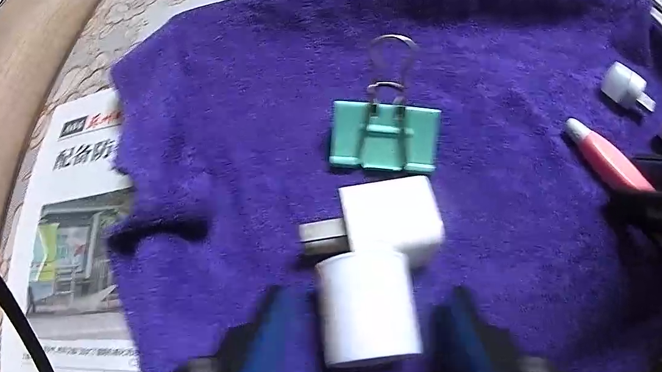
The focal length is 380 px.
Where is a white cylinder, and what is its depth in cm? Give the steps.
Position in the image: (367, 306)
Endpoints: (319, 315), (413, 300)
Span in the image = √((413 − 319)² + (315 − 300)²) = 95 px
Physical span ≈ 2.8 cm
Distance = focal length × physical span ÷ span in the image = 380 × 2.8 ÷ 95 = 11.2 cm
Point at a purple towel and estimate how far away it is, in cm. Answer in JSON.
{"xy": [495, 70], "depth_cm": 19.2}
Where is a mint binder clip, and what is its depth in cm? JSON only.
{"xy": [386, 140], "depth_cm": 14.9}
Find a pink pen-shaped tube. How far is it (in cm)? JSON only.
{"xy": [607, 153], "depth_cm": 15.3}
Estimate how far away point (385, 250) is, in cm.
11.1
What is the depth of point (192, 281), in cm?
11.0
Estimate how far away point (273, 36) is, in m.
0.176
